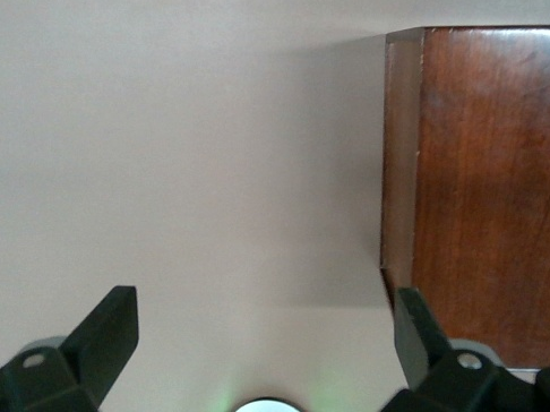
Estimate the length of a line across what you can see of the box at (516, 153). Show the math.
Real size ≈ 33.3 cm
Edge pixels: (516, 28), (516, 365)
Size in pixels = 365 − 28 = 337 px
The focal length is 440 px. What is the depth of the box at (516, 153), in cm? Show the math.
Distance from the camera = focal length × real size / size in pixels = 440 × 33.3 / 337 = 43.5 cm
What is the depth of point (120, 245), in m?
0.672
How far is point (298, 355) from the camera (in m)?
0.697
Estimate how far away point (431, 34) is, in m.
0.381
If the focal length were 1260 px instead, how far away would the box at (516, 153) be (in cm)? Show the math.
Distance from the camera = focal length × real size / size in pixels = 1260 × 33.3 / 337 = 124.5 cm
